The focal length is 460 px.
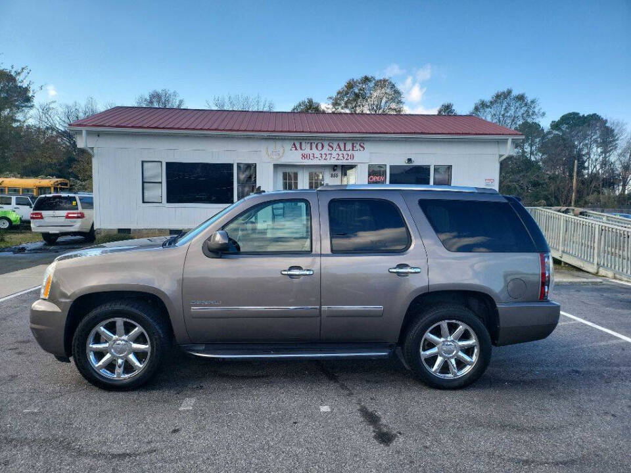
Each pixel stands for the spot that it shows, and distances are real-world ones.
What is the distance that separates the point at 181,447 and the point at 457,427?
198 cm

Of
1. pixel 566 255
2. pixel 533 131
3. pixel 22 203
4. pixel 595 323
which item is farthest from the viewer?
pixel 533 131

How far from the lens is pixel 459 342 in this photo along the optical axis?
404 centimetres

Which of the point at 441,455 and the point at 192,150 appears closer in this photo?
the point at 441,455

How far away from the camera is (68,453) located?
9.75ft

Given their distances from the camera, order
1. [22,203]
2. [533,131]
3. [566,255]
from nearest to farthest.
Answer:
[566,255], [22,203], [533,131]

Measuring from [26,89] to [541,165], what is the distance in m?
50.4

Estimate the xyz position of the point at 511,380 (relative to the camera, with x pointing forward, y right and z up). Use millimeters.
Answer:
(4340, 1855, -1369)

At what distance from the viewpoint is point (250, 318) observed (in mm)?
3922

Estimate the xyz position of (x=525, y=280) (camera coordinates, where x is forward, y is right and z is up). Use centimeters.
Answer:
(407, 187, -39)

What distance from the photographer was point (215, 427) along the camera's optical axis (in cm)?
335

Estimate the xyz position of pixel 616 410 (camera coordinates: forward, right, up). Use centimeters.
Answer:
(371, 245, -141)

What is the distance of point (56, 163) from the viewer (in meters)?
45.8

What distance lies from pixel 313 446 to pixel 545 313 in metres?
2.38

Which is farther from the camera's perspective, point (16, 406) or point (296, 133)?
point (296, 133)

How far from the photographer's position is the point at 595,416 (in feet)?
11.8

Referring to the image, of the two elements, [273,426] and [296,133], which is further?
[296,133]

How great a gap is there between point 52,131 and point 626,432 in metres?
51.3

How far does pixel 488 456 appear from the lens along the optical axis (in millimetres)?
2996

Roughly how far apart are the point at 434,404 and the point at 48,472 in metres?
2.80

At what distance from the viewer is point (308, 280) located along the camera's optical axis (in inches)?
154

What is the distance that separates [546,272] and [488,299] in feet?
1.81

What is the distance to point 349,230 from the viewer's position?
4.08 meters
